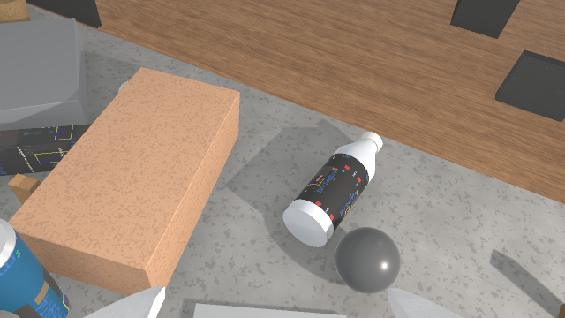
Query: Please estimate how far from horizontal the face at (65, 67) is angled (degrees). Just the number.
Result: 0
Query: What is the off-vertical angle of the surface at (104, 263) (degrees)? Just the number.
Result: 0
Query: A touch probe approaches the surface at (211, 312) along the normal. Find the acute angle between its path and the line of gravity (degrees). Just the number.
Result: 0
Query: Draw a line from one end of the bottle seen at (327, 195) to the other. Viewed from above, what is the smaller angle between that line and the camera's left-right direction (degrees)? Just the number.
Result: 55
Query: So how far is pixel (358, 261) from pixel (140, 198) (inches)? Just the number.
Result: 8.5
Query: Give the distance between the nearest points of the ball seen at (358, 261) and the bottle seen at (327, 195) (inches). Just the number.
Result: 0.5
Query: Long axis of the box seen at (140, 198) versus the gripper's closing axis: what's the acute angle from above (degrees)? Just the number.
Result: 76
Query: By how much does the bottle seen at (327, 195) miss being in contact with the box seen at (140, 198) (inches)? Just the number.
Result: 3.7
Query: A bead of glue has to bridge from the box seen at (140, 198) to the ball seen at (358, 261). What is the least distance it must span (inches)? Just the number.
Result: 6.2
